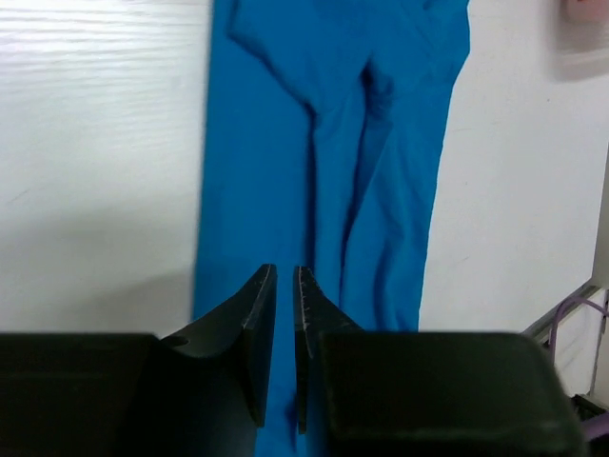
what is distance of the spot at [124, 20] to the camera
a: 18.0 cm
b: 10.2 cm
a

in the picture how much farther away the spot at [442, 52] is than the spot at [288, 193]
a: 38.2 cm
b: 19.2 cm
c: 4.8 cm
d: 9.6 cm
c

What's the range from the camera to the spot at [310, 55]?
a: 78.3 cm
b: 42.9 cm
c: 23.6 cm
c

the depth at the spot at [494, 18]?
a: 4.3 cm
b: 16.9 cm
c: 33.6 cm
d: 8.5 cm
c

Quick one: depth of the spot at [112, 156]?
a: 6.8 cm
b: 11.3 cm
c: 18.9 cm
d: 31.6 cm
c

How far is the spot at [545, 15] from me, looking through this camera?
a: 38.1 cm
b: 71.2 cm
a

